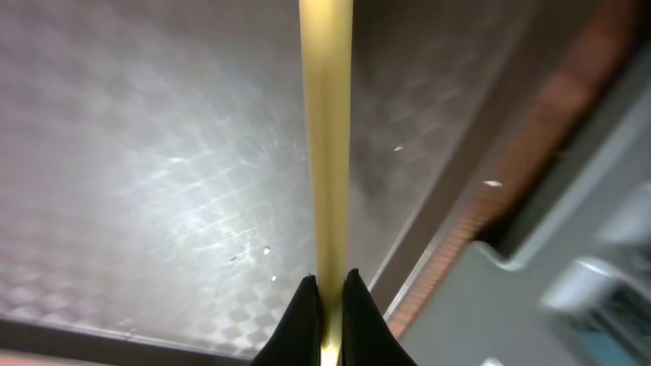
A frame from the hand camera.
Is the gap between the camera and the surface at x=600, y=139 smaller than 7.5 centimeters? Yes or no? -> no
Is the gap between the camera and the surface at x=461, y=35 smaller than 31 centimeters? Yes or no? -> yes
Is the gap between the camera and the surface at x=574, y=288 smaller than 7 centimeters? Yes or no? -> no
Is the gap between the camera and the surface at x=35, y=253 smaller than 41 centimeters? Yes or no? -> yes
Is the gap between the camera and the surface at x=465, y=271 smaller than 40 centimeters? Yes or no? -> yes
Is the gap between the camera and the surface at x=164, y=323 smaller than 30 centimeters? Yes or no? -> yes
